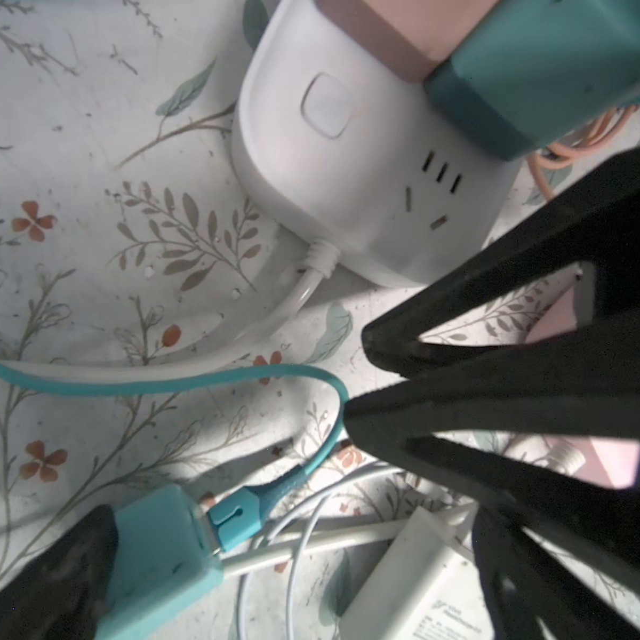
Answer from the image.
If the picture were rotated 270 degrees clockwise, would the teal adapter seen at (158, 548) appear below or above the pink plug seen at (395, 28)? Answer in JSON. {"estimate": "below"}
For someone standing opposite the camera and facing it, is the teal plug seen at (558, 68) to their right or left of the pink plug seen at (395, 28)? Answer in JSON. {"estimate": "left"}
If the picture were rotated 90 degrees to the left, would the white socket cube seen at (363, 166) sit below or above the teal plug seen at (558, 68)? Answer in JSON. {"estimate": "below"}
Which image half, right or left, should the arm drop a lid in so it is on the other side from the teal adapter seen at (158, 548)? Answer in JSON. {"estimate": "right"}
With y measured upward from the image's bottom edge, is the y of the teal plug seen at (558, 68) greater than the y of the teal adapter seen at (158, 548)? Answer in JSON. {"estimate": "yes"}
